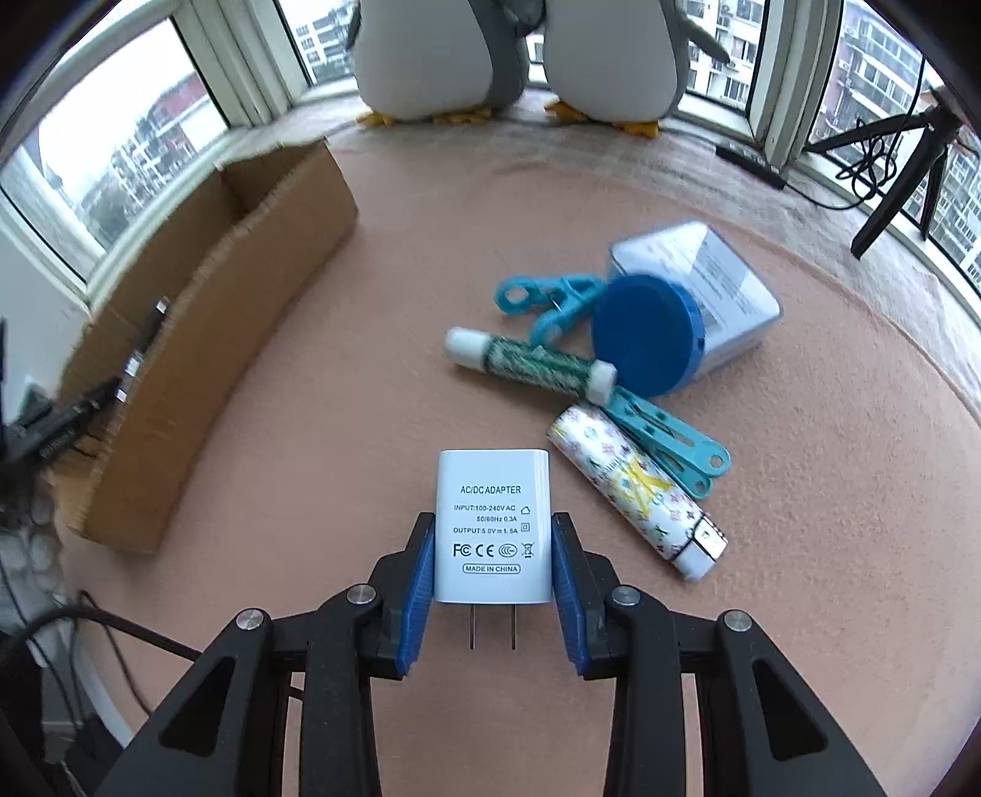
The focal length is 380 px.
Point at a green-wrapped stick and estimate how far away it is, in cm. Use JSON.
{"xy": [531, 362], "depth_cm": 14.3}
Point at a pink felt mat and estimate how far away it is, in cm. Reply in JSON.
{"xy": [344, 442], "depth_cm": 16.1}
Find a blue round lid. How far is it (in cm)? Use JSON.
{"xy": [647, 335], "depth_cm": 13.1}
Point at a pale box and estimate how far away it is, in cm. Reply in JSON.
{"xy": [706, 289], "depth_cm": 14.0}
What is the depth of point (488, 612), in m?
0.130
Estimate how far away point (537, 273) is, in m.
0.183
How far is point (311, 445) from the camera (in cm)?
16.3
